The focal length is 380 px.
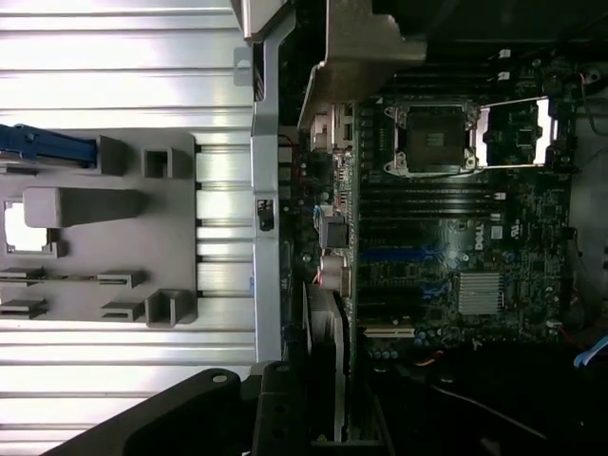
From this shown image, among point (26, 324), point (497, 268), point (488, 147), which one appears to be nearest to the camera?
point (488, 147)

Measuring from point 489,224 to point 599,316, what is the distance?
0.512 feet

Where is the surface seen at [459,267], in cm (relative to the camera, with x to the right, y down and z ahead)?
(16.3, 3.6, 39.0)

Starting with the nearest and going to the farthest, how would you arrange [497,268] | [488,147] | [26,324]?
[488,147] < [497,268] < [26,324]

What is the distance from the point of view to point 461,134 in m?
0.37

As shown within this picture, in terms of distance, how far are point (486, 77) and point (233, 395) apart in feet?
1.27

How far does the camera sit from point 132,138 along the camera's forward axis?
396 mm

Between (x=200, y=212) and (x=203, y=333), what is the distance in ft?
0.45

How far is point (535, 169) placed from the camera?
0.38 metres

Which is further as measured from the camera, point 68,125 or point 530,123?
point 68,125

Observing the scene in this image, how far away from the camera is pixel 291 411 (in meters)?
0.09

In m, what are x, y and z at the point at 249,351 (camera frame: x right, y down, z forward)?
(-0.060, 0.133, 0.421)

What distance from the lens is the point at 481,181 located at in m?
0.38

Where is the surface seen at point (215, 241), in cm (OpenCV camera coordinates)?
(-9.6, 1.0, 40.9)

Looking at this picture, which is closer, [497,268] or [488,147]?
[488,147]

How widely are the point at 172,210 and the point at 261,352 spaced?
0.715 feet

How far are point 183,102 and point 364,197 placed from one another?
214 mm

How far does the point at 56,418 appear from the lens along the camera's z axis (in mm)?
435

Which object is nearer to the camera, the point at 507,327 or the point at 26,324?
the point at 507,327

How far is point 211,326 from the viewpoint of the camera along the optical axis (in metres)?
0.42

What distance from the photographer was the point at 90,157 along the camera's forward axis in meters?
0.35

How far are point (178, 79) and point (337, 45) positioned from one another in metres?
0.35

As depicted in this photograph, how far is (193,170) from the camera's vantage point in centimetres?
39.8
